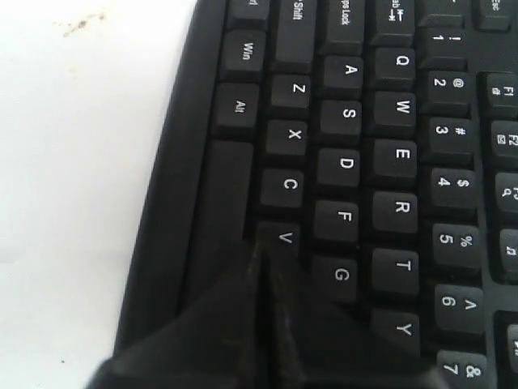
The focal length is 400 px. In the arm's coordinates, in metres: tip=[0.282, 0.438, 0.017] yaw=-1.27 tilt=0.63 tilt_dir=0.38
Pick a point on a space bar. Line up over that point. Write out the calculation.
Space bar: pixel (225, 178)
Spot straight below the gripper: (263, 290)
Gap right in the picture: about -0.013 m
Gap up in the picture: about 0.038 m
Picture right, in the arm's axes = (cos(yaw), sin(yaw)) = (cos(-1.27), sin(-1.27)) = (0.296, -0.955)
Picture up, in the arm's axes = (-sin(yaw), cos(yaw)) = (0.955, 0.296)
Move = gap right * picture right + gap up * picture up = -0.013 * (0.296, -0.955) + 0.038 * (0.955, 0.296) = (0.032, 0.024) m
Goal = tip + move = (0.282, 0.438) + (0.032, 0.024) = (0.314, 0.462) m
Distance to move = sqrt(0.032^2 + 0.024^2) = 0.040 m
Lined up before the move (within 0.02 m)? 0.040 >= 0.02, so no
